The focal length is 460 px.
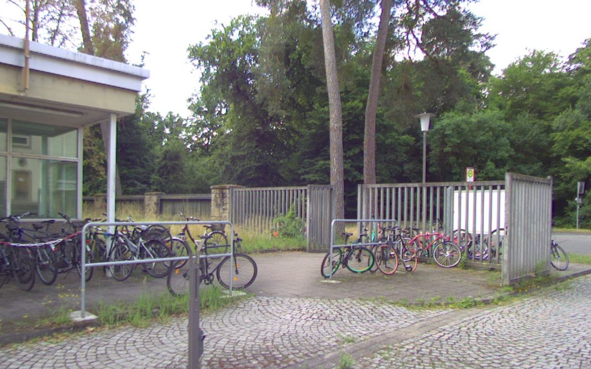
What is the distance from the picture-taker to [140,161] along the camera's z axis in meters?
51.0

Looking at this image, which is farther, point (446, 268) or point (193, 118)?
point (193, 118)

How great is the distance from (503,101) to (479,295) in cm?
5066

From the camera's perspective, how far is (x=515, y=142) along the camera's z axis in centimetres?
5160

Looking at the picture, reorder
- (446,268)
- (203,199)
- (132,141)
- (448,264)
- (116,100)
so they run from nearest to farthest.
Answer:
1. (116,100)
2. (446,268)
3. (448,264)
4. (203,199)
5. (132,141)

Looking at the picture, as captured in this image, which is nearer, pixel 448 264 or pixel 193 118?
pixel 448 264

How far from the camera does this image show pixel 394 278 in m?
9.64

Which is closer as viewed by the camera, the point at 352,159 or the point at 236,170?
the point at 352,159

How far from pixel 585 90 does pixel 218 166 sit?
121 feet

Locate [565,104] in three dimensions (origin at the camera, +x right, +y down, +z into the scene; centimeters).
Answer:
(2968, -847, 5643)

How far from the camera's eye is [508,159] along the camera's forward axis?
5146 centimetres

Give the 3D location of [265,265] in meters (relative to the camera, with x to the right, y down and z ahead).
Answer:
(-0.70, 1.79, 10.55)

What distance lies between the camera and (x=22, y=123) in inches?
365

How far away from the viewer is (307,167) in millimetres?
43740

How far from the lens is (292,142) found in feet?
177

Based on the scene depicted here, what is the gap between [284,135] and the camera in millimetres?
48234

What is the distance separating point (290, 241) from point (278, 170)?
3042 cm

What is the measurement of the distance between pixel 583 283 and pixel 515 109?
5295 cm

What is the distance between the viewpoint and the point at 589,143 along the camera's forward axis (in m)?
45.7

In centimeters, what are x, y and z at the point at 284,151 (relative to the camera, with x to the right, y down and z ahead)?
(-122, -317, 4712)

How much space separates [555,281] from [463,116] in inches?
1407

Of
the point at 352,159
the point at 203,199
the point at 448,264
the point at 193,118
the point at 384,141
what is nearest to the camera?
the point at 448,264

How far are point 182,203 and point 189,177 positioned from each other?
98.0ft
